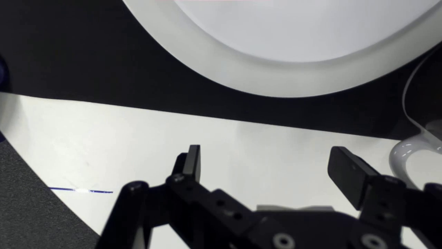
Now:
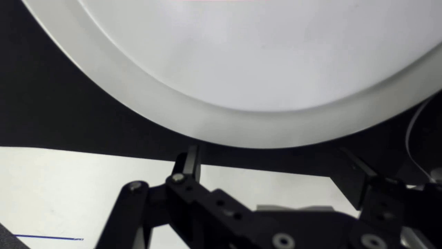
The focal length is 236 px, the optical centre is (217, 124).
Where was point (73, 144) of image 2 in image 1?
[113, 98]
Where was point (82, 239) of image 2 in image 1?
[111, 192]
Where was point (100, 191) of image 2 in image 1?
[133, 144]
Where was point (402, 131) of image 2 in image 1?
[399, 88]
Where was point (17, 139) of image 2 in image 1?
[63, 92]
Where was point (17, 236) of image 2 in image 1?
[51, 189]
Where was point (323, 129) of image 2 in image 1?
[335, 79]
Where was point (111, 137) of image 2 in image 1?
[148, 91]
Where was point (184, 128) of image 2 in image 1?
[218, 77]
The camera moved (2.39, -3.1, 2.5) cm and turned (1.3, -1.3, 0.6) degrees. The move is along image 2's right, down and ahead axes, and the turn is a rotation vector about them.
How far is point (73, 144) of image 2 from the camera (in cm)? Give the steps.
In image 1: (113, 98)
Lens distortion: small
Without the rotation = (113, 98) rotated by (-1.3, 1.3, -0.6) degrees = (119, 105)
Parallax in x = 119 - 73 = 46 px
Pixels from centre = 119 - 217 = -98 px
Depth = (focal length · move right - pixels from centre · move ahead) / parallax = (236 · 2.39 - (-98) · 2.5) / 46 = (564.04 - (-245)) / 46 = 809.04 / 46 = 17.6 cm
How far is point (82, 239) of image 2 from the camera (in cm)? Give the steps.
In image 1: (111, 192)
Lens distortion: small
Without the rotation = (111, 192) rotated by (-1.3, 1.3, -0.6) degrees = (117, 198)
Parallax in y = 198 - 239 = -41 px
Pixels from centre = 198 - 124 = 74 px
Depth = (focal length · move down - pixels from centre · move ahead) / parallax = (236 · (-3.1) - 74 · 2.5) / (-41) = (-731.6 - 185) / (-41) = -916.6 / (-41) = 22.4 cm
